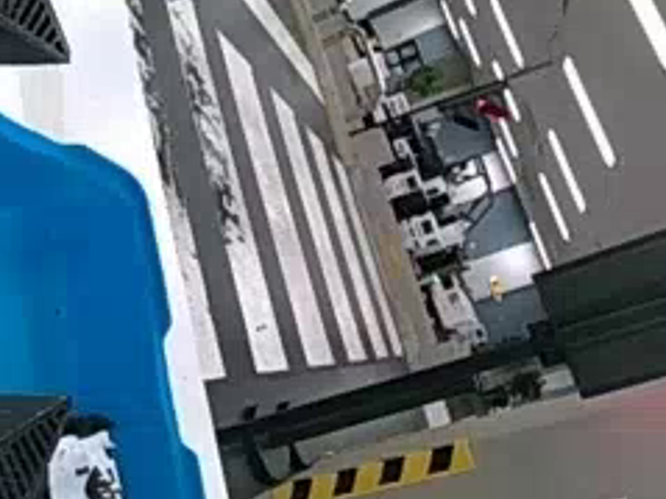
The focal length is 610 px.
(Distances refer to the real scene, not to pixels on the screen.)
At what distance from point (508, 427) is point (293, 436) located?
0.84m

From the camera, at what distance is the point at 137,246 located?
0.43 metres

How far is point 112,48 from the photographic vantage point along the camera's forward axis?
0.65 m

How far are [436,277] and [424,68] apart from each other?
10.537 ft

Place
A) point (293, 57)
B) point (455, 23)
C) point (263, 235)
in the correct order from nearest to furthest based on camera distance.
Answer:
point (263, 235)
point (293, 57)
point (455, 23)

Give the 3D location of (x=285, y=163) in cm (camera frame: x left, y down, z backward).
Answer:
(35.9, -64.4, -445.8)

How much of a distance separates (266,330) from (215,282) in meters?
0.49

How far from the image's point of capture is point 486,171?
9.94 m

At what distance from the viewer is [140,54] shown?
8.550 ft

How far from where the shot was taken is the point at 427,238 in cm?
998.8

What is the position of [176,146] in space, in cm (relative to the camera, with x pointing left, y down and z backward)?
(70.4, -46.5, -266.2)

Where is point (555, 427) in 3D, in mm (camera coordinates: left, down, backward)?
(-777, 625, -2208)

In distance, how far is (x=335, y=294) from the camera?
4.62 m

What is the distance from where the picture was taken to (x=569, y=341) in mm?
1534

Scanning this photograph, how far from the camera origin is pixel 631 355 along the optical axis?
1584 mm

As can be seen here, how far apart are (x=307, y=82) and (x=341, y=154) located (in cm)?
93.1

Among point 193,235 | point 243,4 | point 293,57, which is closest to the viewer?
point 193,235

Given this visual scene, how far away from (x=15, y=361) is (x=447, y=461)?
2135mm

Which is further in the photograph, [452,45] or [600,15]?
[452,45]

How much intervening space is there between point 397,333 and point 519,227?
4.73 m

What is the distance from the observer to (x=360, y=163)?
741.0 cm

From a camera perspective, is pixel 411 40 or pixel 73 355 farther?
pixel 411 40

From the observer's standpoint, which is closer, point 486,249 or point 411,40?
point 411,40
